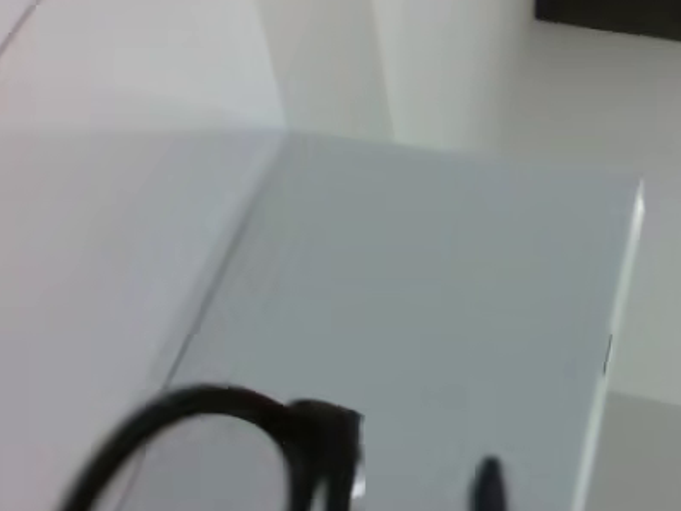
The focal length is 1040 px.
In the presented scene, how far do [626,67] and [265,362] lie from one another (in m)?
1.98

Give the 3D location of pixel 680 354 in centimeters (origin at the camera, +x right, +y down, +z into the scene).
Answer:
(68.8, 20.0, 207.9)

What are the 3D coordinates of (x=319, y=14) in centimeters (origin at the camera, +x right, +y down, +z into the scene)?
(-2.3, -28.2, 124.9)

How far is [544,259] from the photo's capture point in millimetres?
994

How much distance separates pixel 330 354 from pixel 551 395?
0.20 meters

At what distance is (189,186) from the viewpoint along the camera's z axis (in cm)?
96.6

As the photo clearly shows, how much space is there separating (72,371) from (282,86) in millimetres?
461

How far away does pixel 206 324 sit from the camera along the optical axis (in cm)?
99.2

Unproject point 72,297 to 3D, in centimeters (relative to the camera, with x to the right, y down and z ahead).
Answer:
(-20.1, 3.2, 80.7)

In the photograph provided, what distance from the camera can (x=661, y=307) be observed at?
7.106 feet

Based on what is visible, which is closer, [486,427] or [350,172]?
[486,427]

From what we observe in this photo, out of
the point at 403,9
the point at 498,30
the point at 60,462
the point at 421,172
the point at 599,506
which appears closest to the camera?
the point at 60,462

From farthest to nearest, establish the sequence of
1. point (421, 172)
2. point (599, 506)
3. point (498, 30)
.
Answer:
point (498, 30)
point (599, 506)
point (421, 172)

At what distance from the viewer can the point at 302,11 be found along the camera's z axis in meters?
1.19

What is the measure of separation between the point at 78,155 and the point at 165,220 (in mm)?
150

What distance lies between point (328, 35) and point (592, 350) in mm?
556

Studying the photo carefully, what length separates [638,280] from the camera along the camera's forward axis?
222.0 cm

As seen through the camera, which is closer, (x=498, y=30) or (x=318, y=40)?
(x=318, y=40)

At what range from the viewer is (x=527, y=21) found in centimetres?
267.7

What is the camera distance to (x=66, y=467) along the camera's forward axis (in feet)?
2.73

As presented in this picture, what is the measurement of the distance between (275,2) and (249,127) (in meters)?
0.14

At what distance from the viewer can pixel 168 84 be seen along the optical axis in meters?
0.91

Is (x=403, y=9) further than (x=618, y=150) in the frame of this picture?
No
